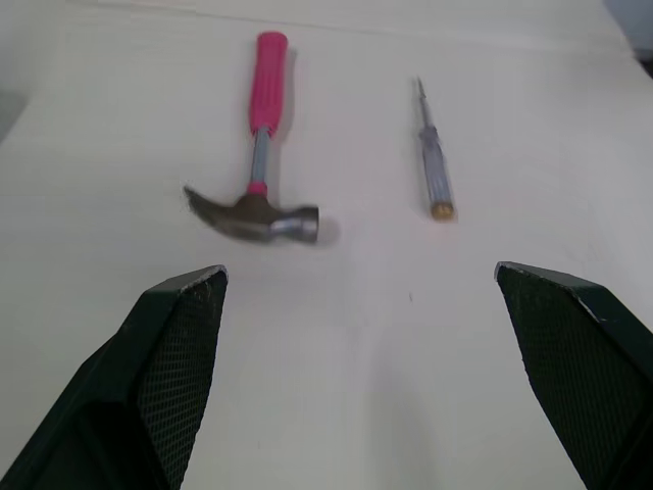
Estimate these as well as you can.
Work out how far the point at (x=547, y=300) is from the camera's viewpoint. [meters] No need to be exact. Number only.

0.08

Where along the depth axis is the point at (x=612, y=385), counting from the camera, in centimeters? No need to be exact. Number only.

6

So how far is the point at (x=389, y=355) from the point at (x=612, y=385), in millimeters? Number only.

114

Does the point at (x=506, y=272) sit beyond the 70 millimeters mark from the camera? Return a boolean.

true

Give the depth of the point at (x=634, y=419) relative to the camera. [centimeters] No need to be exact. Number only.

6

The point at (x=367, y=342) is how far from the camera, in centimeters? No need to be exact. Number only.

17

